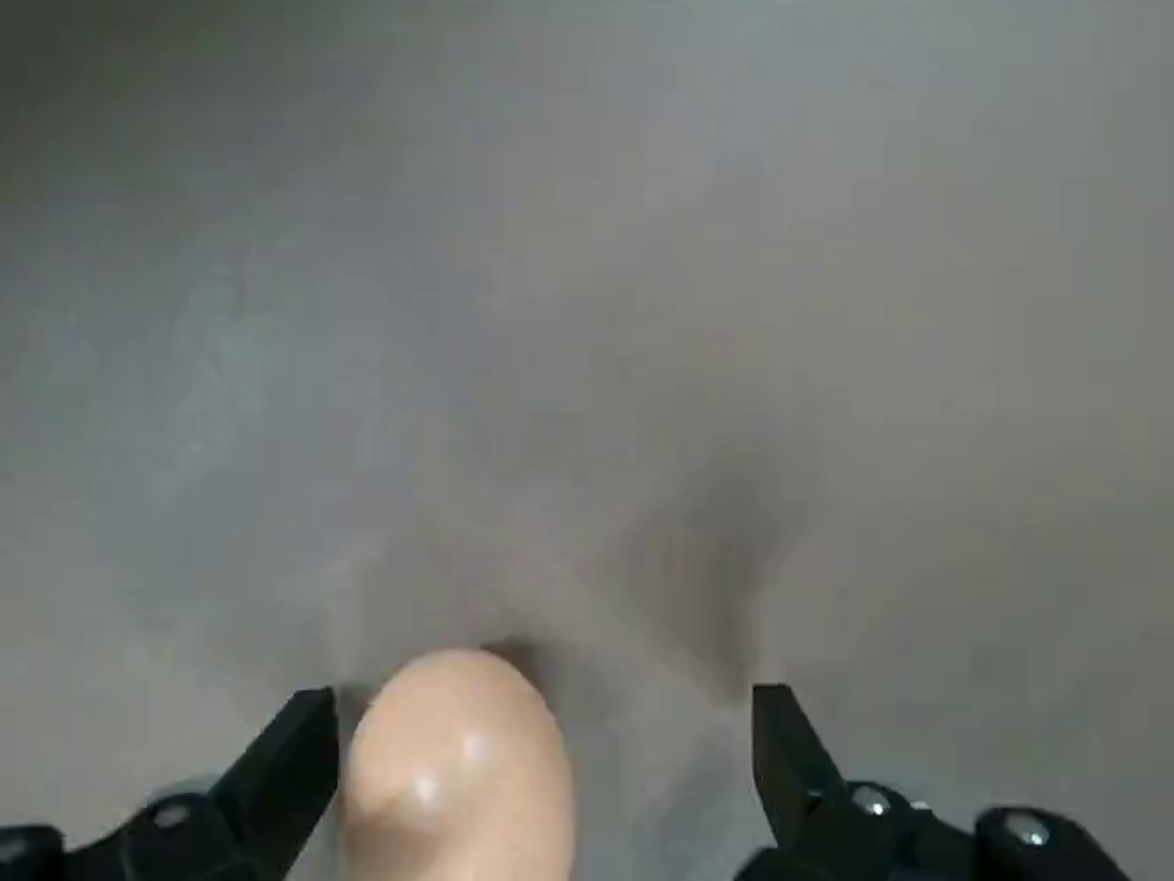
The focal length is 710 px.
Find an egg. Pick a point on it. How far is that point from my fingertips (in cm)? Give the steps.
Where the fingertips would meet: at (550, 692), depth: about 15.6 cm
Egg: at (459, 793), depth: about 11.9 cm
Forward = object depth - fingertip depth = 11.9 - 15.6 = -3.7 cm
Right of the fingertips: about -1.3 cm
Down from the fingertips: about 0.4 cm
Total distance = sqrt(forward^2 + right^2 + down^2) = sqrt((-3.7)^2 + (-1.3)^2 + 0.4^2) = 3.9 cm
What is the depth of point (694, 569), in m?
0.162
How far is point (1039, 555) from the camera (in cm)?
17.2
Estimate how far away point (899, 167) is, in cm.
17.1
